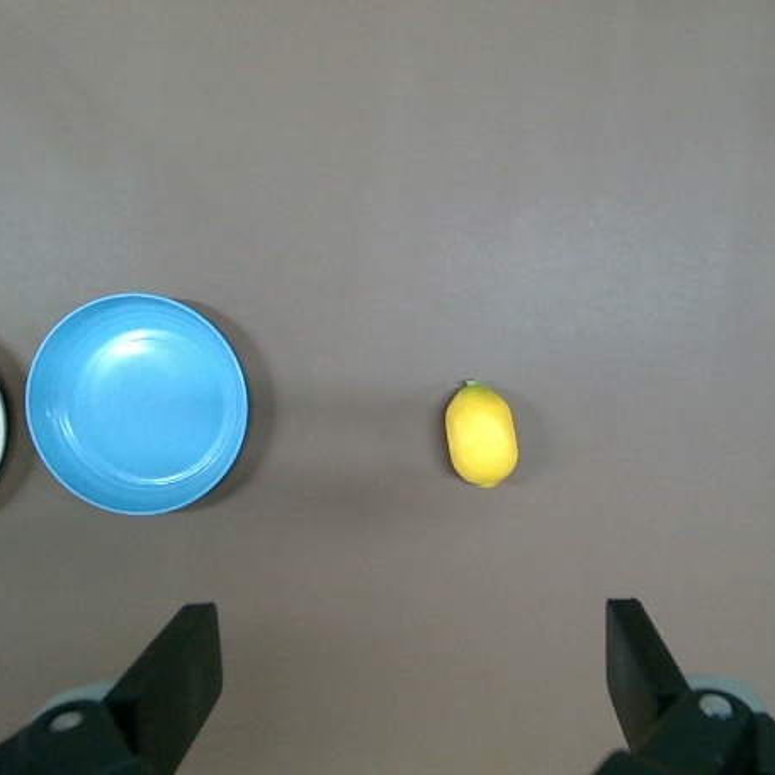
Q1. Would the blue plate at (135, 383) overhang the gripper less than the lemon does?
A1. No

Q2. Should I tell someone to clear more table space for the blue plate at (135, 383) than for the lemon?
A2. Yes

